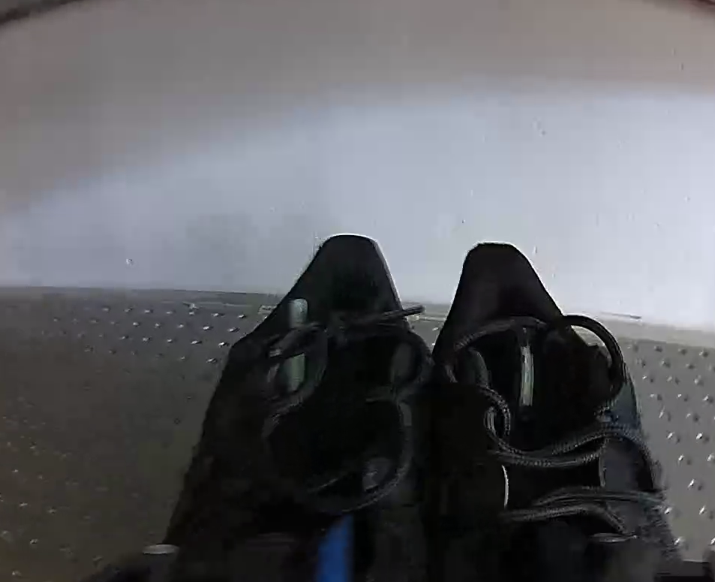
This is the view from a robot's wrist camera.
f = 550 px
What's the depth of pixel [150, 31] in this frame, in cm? 38.1 centimetres
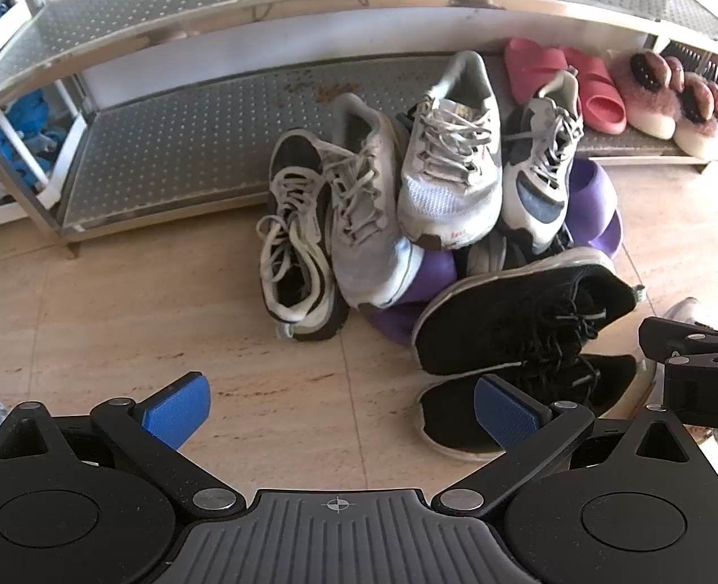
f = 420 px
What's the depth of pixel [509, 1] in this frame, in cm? 35.3 centimetres
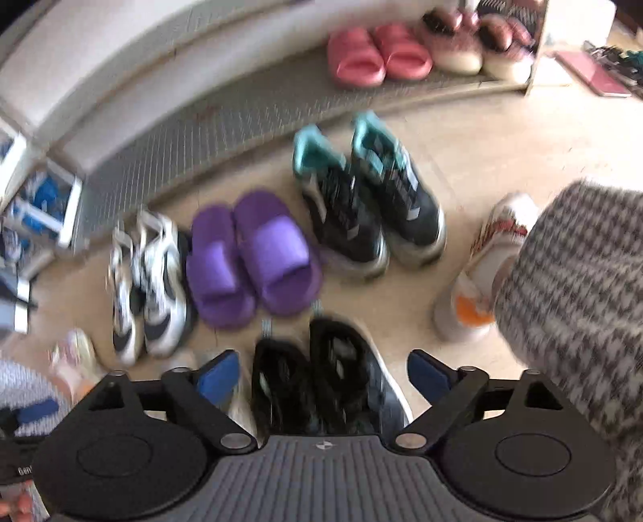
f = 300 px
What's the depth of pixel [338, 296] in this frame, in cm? 45.1 centimetres
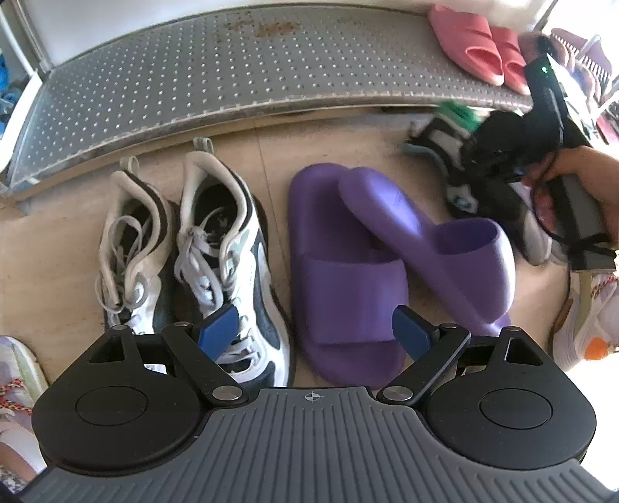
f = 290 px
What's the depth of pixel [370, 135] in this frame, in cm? 35.3 centimetres
